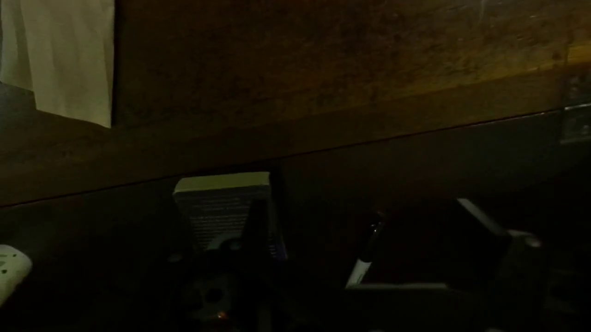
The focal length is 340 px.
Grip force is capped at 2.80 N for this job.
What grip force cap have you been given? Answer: 2.80 N
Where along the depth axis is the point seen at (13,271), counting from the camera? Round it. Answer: around 46 centimetres
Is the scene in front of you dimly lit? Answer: Yes, it's very dark
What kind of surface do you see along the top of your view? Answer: Dark brown wood
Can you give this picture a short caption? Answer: Dim view of a wooden surface and scattered items
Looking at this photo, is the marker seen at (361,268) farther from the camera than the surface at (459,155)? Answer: yes
